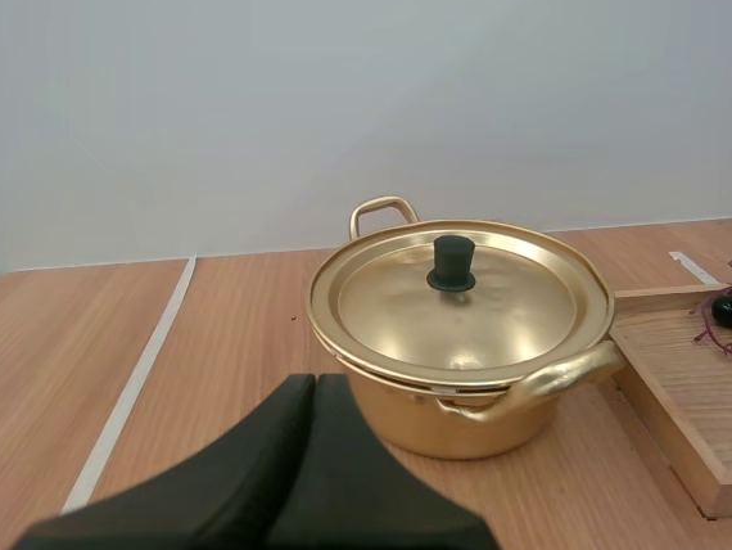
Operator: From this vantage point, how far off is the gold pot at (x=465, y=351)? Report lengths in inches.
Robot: roughly 9.3 in
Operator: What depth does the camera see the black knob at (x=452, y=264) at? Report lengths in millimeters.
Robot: roughly 271 mm
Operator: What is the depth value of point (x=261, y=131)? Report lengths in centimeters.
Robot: roughly 43.7 cm
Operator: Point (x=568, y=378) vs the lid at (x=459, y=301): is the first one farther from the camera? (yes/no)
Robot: no
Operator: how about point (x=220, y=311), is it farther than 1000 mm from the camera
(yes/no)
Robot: no
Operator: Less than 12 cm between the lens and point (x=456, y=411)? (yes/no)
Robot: no
